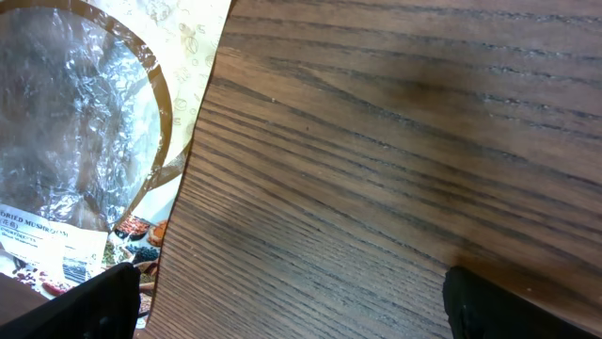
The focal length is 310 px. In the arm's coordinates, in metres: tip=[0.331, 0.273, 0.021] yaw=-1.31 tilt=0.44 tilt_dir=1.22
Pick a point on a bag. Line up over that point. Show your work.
Bag: pixel (107, 59)
Going straight down, the gripper lands at: (324, 243)
Error right in the picture: about -0.084 m
Error up in the picture: about 0.071 m
Picture right, in the arm's axes = (cos(yaw), sin(yaw)) = (cos(-1.31), sin(-1.31)) = (0.258, -0.966)
Picture up, in the arm's axes = (-sin(yaw), cos(yaw)) = (0.966, 0.258)
Move = error right * picture right + error up * picture up = -0.084 * (0.258, -0.966) + 0.071 * (0.966, 0.258) = (0.047, 0.099) m
Target = tip + move = (0.331, 0.273) + (0.047, 0.099) = (0.378, 0.372) m
Distance to move = sqrt(0.047^2 + 0.099^2) = 0.110 m
Already lined up (within 0.02 m)? 0.110 >= 0.02, so no
